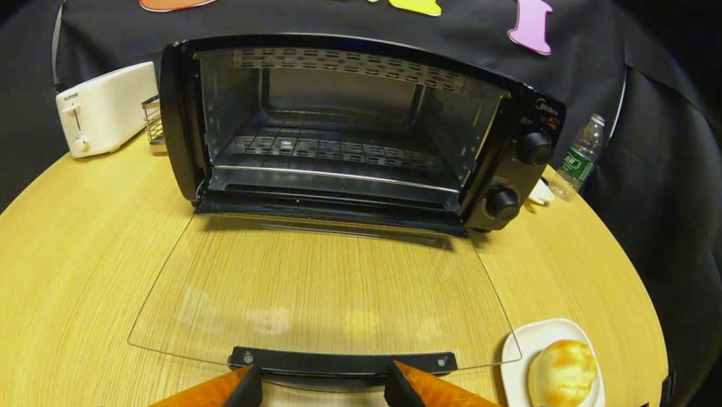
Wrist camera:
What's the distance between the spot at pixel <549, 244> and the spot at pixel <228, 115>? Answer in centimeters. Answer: roughly 42 centimeters
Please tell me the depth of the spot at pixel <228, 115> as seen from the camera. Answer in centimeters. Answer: Looks like 25 centimeters.
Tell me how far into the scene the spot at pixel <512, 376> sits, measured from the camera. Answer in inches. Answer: Somewhere near 6 inches.
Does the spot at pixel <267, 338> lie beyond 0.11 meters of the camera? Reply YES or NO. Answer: YES
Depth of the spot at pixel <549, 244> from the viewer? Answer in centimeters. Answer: It's roughly 32 centimeters from the lens.
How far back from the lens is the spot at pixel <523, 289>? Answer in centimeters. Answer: Estimated at 24 centimeters.
